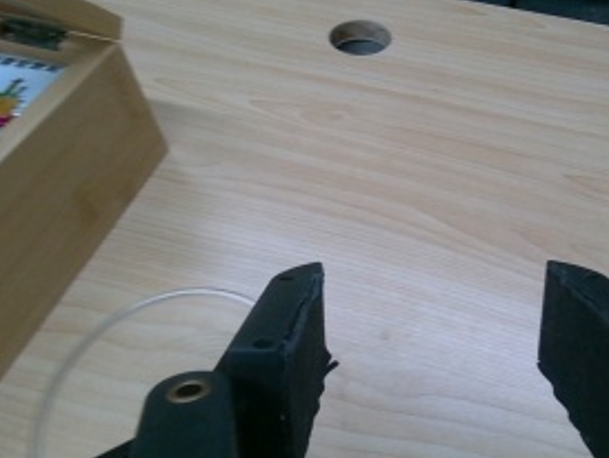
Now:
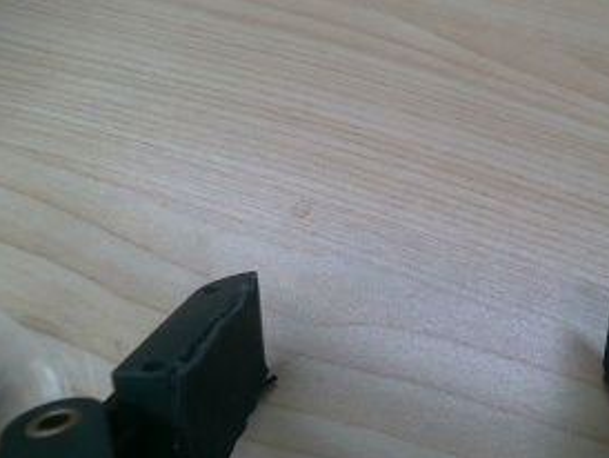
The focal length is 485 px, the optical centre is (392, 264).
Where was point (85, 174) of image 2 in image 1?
hidden
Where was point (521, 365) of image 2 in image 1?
[500, 410]
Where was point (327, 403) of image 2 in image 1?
[414, 434]
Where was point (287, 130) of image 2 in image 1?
[367, 287]
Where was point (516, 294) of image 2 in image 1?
[495, 374]
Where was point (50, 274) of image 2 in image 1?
hidden
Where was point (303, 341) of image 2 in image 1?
[398, 405]
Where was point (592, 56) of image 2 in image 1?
[524, 232]
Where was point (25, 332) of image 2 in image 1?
hidden
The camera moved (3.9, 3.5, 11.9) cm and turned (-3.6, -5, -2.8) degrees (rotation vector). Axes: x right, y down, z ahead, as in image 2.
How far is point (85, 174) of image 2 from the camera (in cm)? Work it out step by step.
Match in image 1: hidden, so can't triangulate
Estimated depth ≈ 13.1 cm
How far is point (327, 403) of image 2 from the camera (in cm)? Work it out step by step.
Match in image 1: (414, 434)
Lens distortion: small
Corrected for the turn = (414, 434) rotated by (3.6, 5, 2.8) degrees = (448, 403)
Shift in x = 448 - 327 = 121 px
Pixels from centre = 448 - 392 = 56 px
Depth = (focal length * move right - pixels from centre * move ahead) / shift = (485 * 3.9 - 56 * 11.9) / 121 = (1891.5 - 666.4) / 121 = 1225.1 / 121 = 10.1 cm
